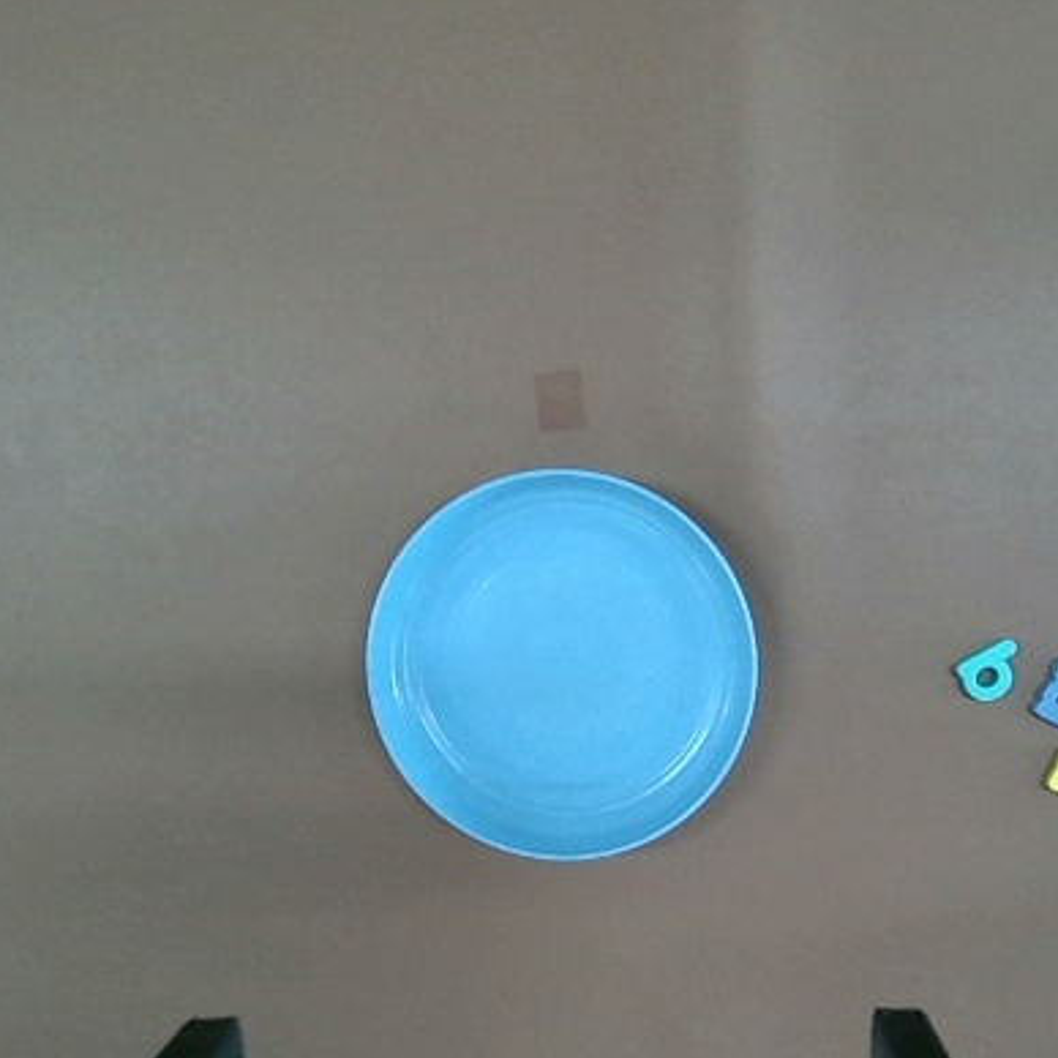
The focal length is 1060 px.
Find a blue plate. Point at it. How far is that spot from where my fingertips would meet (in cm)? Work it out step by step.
Where the fingertips would meet: at (564, 1033), depth ≈ 16.4 cm
Blue plate: at (563, 633), depth ≈ 54.7 cm
Forward = object depth − fingertip depth = 54.7 − 16.4 = 38.3 cm
Right of the fingertips ≈ -2.5 cm
Down from the fingertips ≈ -6.2 cm
Total distance = √(forward² + right² + down²) = √(38.3² + (-2.5)² + (-6.2)²) = 38.9 cm
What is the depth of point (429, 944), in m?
0.576
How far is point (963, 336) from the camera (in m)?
0.523
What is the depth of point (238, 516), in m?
0.556
